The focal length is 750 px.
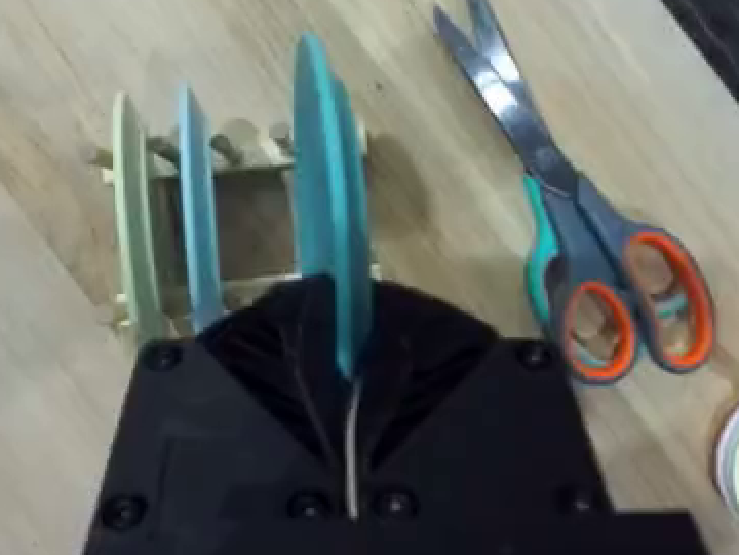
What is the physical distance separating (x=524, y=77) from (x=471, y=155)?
47mm

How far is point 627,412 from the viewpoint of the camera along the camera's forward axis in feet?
1.261

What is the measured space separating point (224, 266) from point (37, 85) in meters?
0.128

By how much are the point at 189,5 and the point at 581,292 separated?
0.772 ft

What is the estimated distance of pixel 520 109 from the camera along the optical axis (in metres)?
0.360

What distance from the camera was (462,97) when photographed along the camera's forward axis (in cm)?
37.1

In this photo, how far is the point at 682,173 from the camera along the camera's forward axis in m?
0.379

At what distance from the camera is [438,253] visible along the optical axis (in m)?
0.375

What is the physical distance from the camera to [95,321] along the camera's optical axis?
367 millimetres

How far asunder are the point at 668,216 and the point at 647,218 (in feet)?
0.034

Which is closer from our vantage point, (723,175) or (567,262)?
(567,262)

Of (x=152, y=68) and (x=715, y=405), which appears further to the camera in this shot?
(x=715, y=405)

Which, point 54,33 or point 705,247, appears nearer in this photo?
point 54,33

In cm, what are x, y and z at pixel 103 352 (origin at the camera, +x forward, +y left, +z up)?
(36.8, 13.1, -3.7)

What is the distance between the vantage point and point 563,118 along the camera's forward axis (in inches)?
14.72

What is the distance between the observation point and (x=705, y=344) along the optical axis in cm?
35.7

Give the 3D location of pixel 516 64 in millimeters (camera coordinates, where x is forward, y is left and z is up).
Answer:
(366, -72, 104)

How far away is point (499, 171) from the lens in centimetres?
37.4

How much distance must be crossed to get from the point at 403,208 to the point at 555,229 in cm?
7.4

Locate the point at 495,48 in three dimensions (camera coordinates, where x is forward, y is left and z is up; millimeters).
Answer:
(364, -62, 112)

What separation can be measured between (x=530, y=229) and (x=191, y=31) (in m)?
0.194
